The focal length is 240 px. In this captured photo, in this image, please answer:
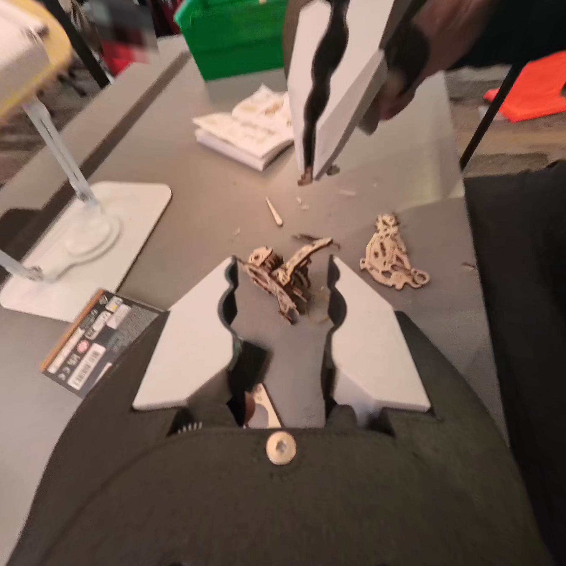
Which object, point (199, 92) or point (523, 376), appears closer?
point (523, 376)

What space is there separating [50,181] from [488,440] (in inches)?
25.06

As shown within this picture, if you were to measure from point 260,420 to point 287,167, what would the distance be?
1.064 feet

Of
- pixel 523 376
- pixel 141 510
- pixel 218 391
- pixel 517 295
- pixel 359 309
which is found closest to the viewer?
pixel 141 510

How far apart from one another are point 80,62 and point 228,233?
145.09 inches

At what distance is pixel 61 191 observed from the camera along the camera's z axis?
0.41m

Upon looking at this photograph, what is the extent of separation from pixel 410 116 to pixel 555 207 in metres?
0.23

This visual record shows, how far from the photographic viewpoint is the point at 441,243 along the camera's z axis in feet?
0.83

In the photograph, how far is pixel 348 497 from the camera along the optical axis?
43 millimetres

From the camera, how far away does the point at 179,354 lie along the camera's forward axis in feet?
0.24

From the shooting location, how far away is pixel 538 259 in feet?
0.74

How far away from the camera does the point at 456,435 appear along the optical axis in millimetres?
55

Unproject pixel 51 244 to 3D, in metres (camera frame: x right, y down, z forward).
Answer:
(-0.330, -0.055, 0.339)

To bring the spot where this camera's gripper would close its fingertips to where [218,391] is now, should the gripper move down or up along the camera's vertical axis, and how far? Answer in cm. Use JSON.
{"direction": "down", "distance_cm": 4.7}

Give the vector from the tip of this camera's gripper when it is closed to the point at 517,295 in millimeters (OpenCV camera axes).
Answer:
(213, 27, 64)

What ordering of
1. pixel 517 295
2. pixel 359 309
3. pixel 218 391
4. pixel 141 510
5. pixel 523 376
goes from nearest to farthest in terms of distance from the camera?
pixel 141 510 < pixel 218 391 < pixel 359 309 < pixel 523 376 < pixel 517 295

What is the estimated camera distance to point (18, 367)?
10.14 inches

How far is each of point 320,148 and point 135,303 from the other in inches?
8.94

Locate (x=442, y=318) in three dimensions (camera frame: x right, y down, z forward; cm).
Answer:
(14.6, 3.3, 21.6)

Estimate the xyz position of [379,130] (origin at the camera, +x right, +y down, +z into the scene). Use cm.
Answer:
(14.5, -23.0, 35.8)

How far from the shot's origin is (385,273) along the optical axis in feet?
0.81

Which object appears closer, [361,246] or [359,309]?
[359,309]

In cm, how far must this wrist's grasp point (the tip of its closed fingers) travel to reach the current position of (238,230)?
17.2

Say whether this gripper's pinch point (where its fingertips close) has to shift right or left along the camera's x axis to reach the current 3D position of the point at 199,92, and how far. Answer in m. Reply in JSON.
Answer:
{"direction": "left", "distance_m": 0.179}

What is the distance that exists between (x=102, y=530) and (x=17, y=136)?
11.269 ft

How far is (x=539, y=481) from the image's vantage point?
0.16 m

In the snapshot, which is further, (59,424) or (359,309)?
(59,424)
